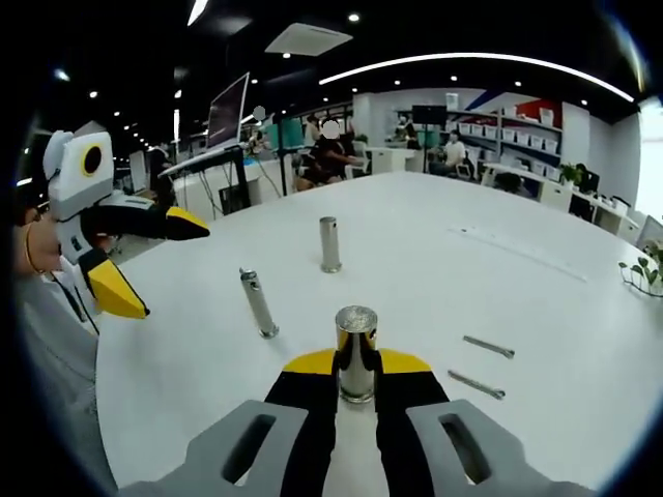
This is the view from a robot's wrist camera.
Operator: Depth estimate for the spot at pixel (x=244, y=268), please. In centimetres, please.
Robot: 27.9 cm
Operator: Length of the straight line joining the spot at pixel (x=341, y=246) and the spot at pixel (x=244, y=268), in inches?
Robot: 5.6 in
